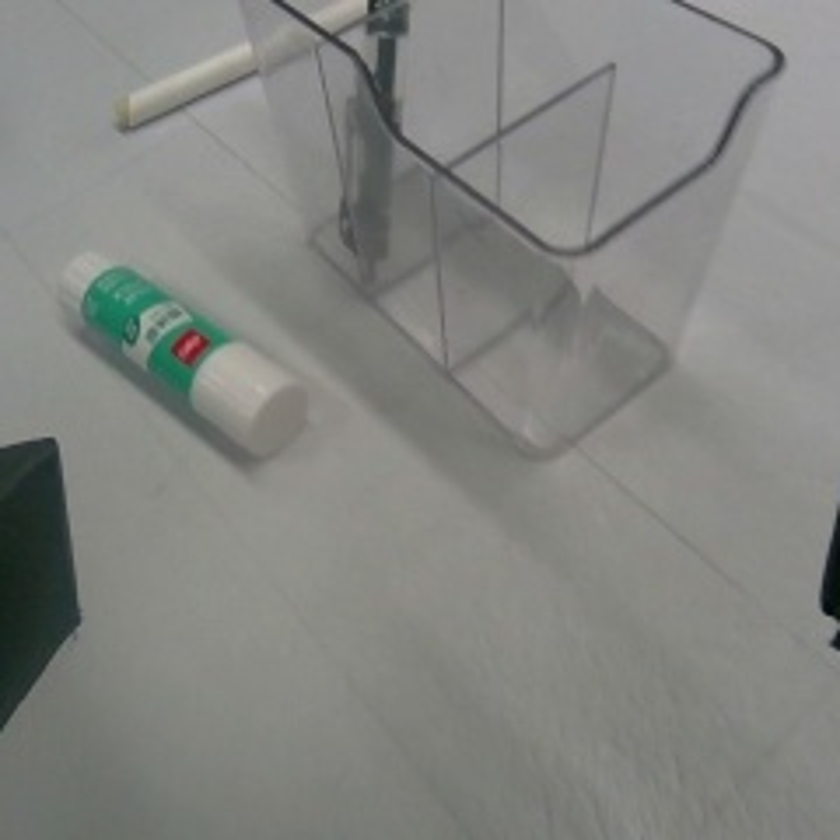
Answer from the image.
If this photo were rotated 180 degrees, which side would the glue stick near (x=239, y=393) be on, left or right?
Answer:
right
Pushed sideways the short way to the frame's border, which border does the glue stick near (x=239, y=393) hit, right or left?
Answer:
left
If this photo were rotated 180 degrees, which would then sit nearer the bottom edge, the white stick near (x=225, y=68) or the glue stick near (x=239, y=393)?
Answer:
the white stick
